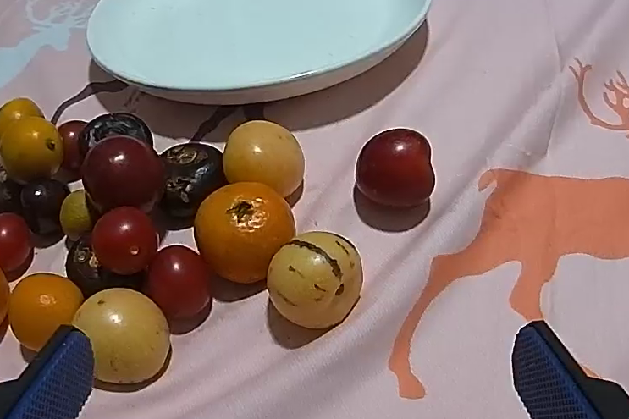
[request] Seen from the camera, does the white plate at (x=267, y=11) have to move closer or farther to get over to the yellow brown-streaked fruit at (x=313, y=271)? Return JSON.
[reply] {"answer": "closer"}
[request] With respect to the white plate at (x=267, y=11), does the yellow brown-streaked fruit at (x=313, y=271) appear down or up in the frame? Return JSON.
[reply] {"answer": "down"}
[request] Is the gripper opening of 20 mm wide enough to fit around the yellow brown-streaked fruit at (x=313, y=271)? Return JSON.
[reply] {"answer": false}
